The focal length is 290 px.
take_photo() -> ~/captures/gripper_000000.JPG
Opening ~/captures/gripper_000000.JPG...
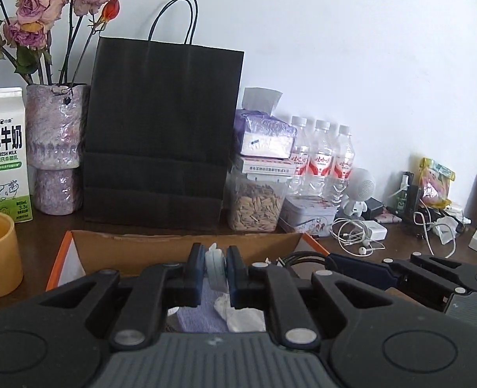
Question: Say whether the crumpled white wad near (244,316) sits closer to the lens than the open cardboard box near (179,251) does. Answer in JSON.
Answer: {"value": true}

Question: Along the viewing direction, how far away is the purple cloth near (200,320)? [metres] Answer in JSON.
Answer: {"value_m": 0.25}

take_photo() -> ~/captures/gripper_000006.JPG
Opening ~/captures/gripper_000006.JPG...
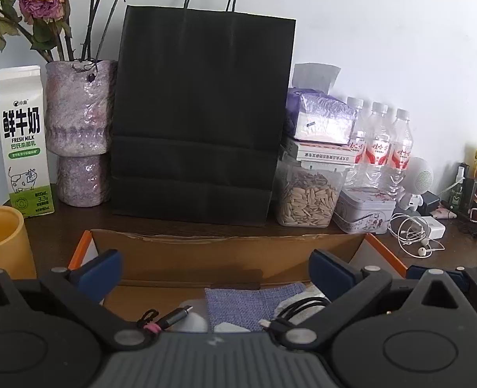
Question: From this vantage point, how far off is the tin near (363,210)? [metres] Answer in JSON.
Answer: {"value_m": 0.47}

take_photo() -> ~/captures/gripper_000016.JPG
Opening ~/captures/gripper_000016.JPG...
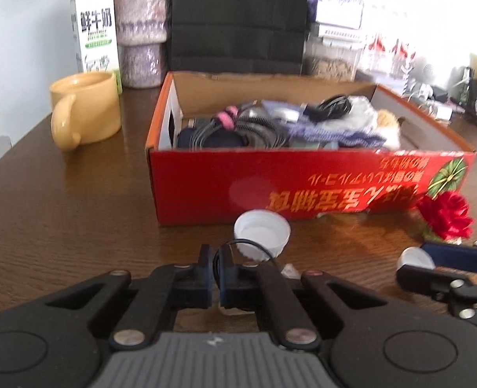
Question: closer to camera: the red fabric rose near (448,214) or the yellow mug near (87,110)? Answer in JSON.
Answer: {"value": "red fabric rose"}

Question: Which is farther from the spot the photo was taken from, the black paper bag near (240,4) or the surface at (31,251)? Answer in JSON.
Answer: {"value": "black paper bag near (240,4)"}

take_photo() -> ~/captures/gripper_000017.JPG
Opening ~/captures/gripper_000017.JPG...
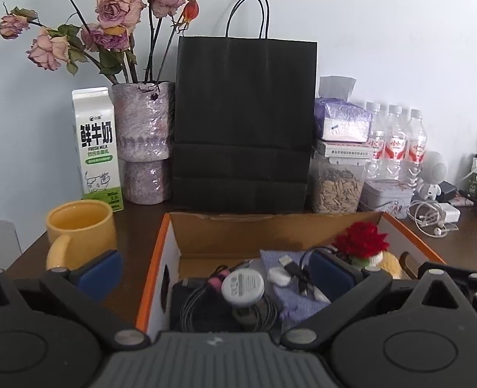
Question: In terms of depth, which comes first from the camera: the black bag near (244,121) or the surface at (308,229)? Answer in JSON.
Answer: {"value": "surface at (308,229)"}

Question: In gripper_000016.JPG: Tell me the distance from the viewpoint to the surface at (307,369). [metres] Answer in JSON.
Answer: {"value_m": 0.05}

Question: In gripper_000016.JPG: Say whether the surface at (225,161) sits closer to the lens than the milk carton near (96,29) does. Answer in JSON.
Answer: {"value": true}

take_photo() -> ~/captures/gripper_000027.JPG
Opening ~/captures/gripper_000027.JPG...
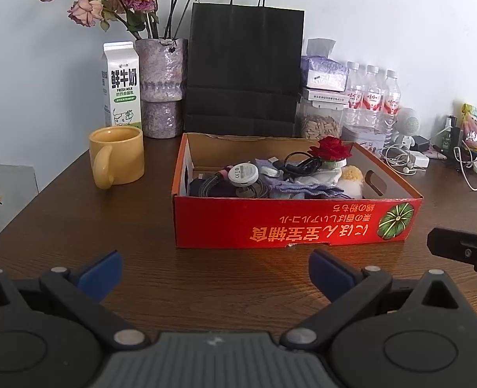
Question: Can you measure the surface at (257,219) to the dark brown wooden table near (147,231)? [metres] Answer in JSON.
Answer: {"value_m": 0.14}

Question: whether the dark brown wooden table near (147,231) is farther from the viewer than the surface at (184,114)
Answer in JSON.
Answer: {"value": false}

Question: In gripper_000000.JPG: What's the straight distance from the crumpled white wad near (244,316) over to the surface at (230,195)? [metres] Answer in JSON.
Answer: {"value_m": 0.32}

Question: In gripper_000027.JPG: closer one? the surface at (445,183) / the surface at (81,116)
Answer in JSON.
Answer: {"value": "surface at (445,183)"}

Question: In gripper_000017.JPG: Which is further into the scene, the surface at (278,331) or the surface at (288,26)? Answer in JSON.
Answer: {"value": "surface at (288,26)"}

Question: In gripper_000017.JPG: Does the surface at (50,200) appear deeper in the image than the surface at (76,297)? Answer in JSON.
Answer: {"value": true}

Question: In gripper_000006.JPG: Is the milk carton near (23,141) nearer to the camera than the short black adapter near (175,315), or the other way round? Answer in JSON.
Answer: {"value": "short black adapter"}

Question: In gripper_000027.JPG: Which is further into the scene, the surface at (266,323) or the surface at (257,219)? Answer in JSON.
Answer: {"value": "surface at (257,219)"}

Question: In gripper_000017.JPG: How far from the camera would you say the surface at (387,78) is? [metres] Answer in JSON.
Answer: {"value_m": 0.58}

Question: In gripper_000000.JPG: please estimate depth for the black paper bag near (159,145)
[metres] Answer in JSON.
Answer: {"value_m": 0.48}

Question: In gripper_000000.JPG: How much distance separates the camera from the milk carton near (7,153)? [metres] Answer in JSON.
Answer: {"value_m": 0.36}

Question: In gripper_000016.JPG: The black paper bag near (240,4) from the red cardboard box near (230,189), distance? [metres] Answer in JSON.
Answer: {"value_m": 0.42}

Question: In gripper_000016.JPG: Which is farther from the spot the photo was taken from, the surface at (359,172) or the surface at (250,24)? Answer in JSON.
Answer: {"value": "surface at (250,24)"}

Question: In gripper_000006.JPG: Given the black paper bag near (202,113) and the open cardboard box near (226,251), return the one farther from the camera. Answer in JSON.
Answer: {"value": "black paper bag"}

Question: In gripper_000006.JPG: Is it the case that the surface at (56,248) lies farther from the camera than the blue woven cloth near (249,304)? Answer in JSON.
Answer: {"value": true}

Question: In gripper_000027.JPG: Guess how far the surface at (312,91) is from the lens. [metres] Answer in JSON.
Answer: {"value_m": 0.59}

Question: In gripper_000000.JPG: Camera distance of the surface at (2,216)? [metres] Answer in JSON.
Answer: {"value_m": 0.29}

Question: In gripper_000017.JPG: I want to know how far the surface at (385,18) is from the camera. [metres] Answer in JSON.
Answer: {"value_m": 0.53}

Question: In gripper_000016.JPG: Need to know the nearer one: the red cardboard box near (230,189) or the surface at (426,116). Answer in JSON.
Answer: {"value": "red cardboard box near (230,189)"}

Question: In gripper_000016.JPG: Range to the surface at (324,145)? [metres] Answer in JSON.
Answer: {"value_m": 0.24}

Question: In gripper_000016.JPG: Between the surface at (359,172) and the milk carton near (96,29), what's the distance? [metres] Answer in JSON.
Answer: {"value_m": 0.48}

